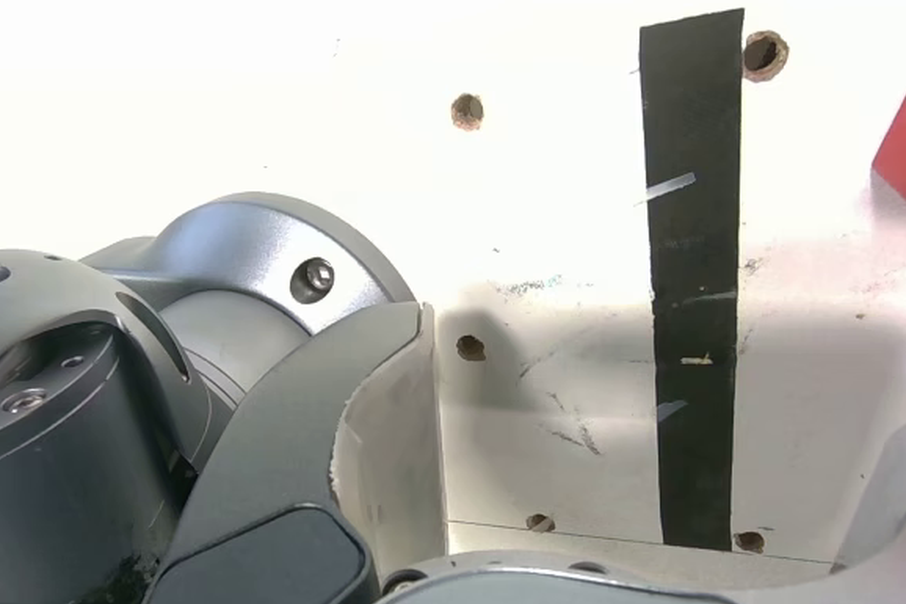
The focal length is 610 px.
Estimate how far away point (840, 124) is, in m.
0.127
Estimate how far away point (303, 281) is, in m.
0.178
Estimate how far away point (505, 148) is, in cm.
15.3
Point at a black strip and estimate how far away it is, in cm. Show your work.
Location: (695, 273)
Edges: (651, 278), (737, 280)
Apparent span = sqrt((737 - 651)**2 + (280 - 278)**2) = 86 px
True span ~ 2.0 cm
Depth = focal length * true span / apparent span = 610 * 2.0 / 86 = 14.2 cm
